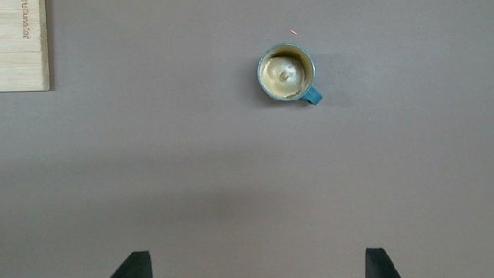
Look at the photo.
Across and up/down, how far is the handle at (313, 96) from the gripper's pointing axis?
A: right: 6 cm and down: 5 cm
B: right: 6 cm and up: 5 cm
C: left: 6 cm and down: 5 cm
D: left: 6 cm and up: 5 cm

B

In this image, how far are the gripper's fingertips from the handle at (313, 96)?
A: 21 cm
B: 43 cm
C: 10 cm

B

